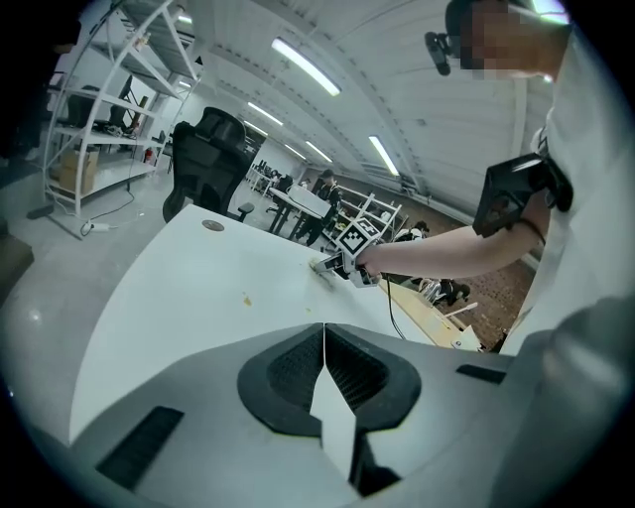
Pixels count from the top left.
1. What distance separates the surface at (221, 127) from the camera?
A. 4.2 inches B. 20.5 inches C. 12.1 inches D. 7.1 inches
B
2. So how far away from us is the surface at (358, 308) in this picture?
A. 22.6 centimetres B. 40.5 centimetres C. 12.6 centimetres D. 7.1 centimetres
B
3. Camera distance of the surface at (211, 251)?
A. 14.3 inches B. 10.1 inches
B
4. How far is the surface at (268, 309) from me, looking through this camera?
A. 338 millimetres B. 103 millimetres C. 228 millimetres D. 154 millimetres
C
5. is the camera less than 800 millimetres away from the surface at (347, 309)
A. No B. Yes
B
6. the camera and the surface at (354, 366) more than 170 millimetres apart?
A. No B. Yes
A
